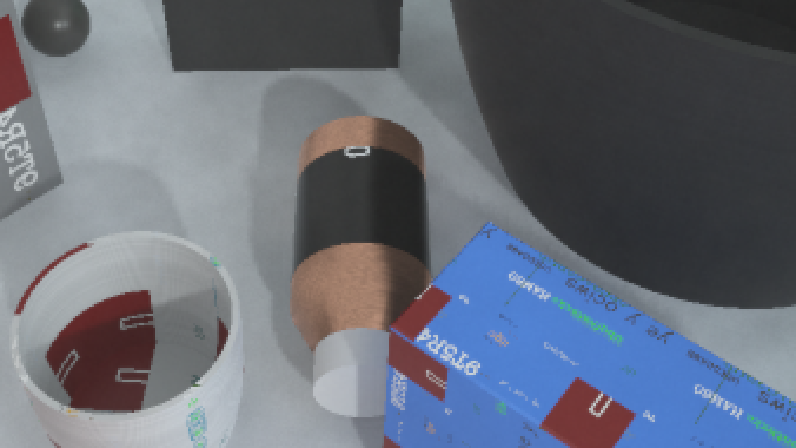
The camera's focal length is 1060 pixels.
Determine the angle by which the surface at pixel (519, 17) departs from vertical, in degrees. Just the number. 6
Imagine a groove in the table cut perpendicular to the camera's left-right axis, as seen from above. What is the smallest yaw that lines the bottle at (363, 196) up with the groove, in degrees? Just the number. 4
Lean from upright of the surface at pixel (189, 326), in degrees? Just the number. 9
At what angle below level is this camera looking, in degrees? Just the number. 50
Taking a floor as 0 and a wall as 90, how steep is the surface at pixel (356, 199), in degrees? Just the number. 5
